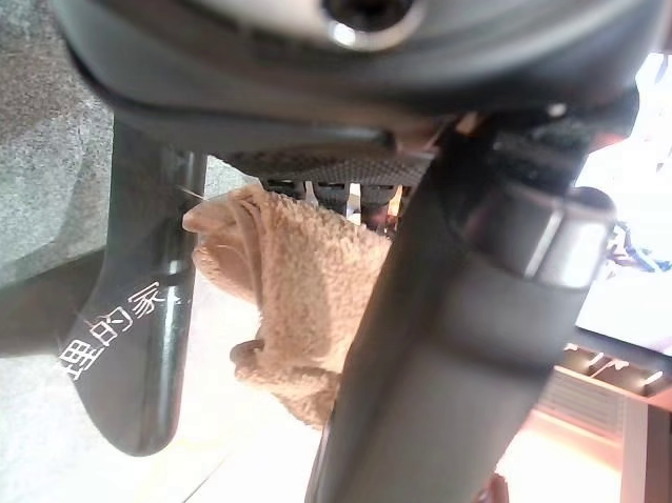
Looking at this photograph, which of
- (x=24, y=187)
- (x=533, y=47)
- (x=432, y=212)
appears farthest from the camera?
(x=24, y=187)

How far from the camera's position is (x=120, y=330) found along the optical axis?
0.841 feet

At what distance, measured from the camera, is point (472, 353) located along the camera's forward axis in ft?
0.222

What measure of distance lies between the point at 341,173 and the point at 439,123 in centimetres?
3.6

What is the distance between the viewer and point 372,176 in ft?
0.289

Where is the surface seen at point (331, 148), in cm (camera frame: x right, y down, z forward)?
(-0.1, -2.2, 6.9)

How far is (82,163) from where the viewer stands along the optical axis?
473 mm

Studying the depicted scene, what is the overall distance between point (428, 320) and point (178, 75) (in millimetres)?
64

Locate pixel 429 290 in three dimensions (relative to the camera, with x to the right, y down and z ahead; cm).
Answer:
(2.1, 0.9, 6.9)

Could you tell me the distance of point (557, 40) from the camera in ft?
0.143

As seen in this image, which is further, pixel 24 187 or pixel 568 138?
pixel 24 187

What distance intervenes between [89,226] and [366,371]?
1.858ft

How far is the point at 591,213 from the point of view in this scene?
0.053 meters

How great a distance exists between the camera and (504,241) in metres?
0.058

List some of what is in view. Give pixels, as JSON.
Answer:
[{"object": "cloth", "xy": [299, 299]}]

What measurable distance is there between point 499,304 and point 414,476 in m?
0.052

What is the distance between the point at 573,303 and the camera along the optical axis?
60 millimetres

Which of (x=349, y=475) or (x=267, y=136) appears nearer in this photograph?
(x=267, y=136)
